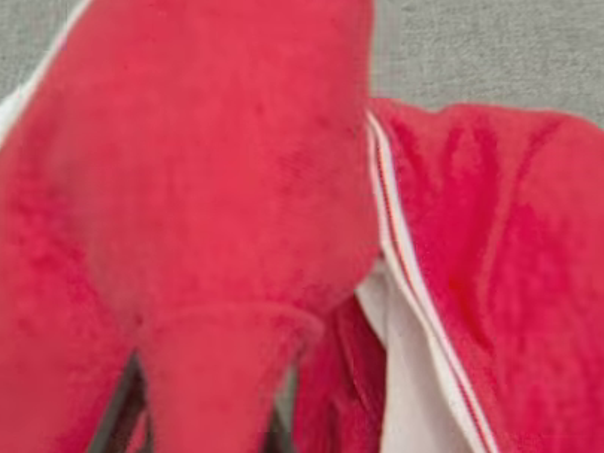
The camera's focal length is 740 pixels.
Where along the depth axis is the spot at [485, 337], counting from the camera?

Approximately 192 millimetres.

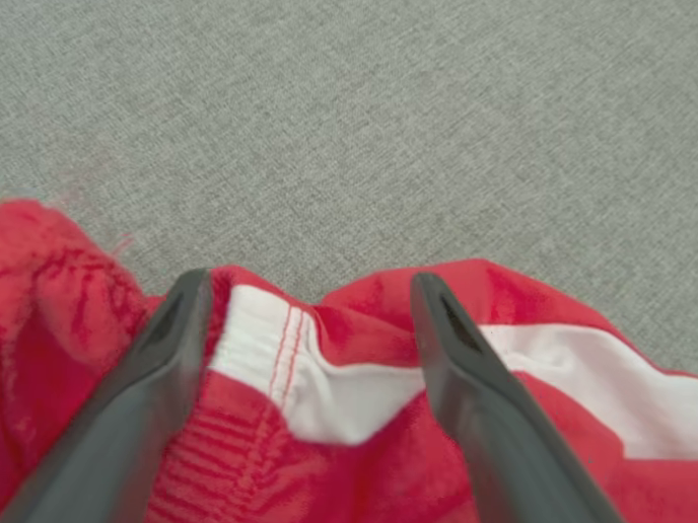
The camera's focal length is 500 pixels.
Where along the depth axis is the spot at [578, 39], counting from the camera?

Approximately 195 millimetres.

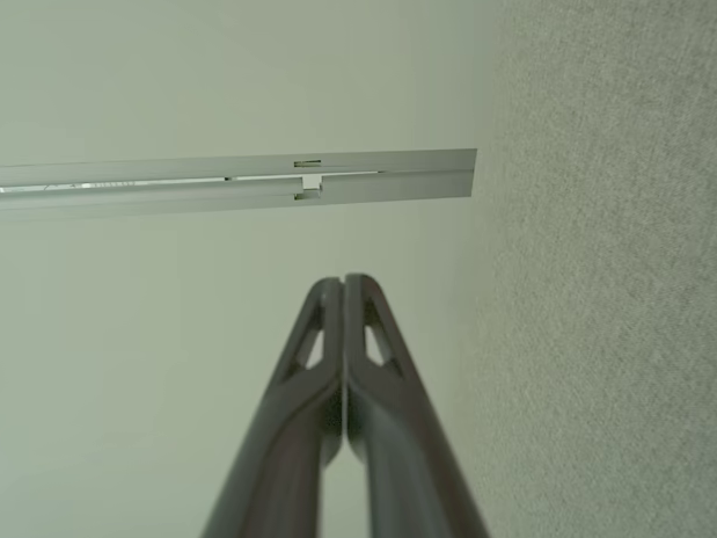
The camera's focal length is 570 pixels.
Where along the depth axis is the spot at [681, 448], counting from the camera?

Approximately 193 millimetres.

